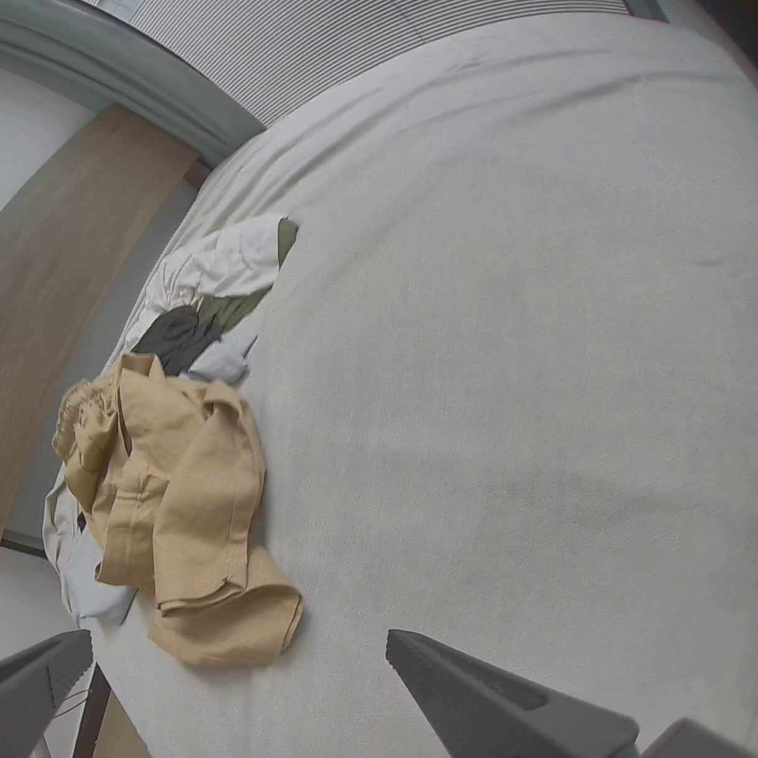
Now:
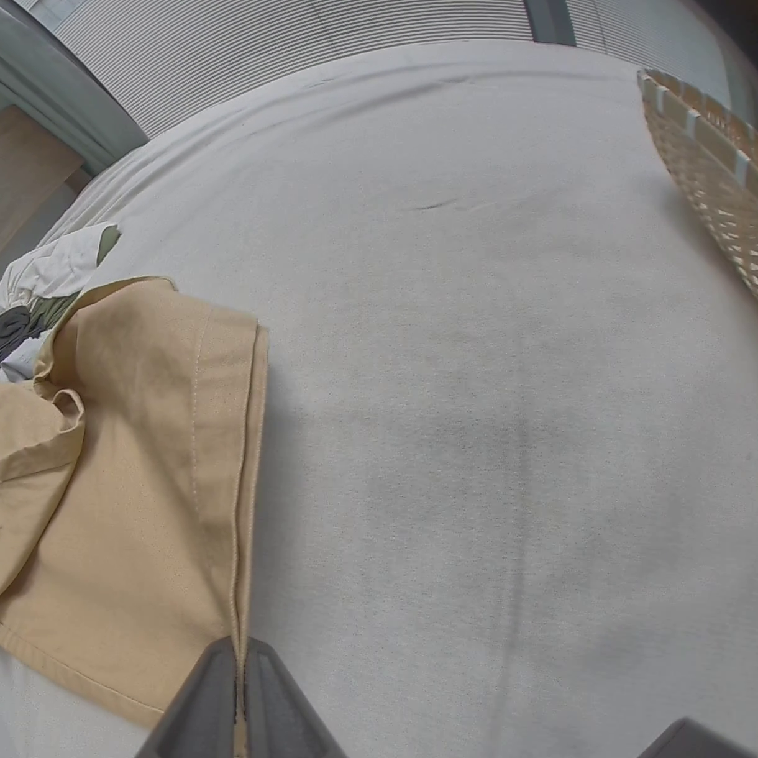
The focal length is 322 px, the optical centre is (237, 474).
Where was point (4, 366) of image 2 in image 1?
[189, 373]
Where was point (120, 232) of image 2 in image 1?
[297, 225]
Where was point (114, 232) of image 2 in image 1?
[291, 225]
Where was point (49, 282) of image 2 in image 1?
[219, 279]
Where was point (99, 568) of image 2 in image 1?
hidden
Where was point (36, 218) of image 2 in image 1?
[162, 215]
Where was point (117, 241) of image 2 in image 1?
[297, 235]
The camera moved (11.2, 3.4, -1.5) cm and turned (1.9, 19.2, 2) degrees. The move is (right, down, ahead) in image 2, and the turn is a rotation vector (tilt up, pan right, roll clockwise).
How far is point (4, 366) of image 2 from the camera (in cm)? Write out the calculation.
In image 1: (189, 373)
Lens distortion: too large to triangulate
Estimated depth ≈ 31.8 cm
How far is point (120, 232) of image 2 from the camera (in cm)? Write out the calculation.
In image 1: (297, 225)
Lens distortion: too large to triangulate
Estimated depth ≈ 38.1 cm
